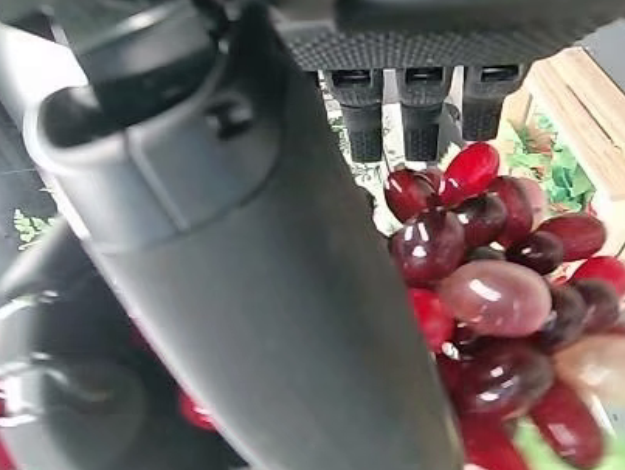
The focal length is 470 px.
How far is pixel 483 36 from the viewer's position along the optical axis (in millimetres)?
65

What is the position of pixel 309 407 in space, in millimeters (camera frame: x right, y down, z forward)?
(0, 24, 69)

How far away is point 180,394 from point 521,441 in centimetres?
9.5

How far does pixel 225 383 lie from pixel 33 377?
3.02 inches

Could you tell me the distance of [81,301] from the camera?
0.137m

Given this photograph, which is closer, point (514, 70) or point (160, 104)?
point (160, 104)

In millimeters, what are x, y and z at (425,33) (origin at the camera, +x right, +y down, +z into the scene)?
(16, -29, 65)

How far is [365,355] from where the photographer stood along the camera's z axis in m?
0.069

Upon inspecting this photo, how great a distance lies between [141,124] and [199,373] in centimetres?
3.4

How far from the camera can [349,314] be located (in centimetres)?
6.7

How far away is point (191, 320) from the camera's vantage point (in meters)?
0.063

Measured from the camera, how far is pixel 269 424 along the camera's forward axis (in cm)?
7.0

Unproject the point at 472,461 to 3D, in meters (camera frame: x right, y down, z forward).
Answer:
(0.040, 0.057, 0.119)

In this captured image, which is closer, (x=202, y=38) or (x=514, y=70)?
(x=202, y=38)

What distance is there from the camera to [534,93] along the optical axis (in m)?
0.700

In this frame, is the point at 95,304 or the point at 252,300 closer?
the point at 252,300

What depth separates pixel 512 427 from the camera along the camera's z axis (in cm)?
12.2

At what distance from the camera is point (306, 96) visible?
2.35 inches

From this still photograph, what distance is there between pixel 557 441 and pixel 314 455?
0.286 ft

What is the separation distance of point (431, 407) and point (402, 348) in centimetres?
1.5
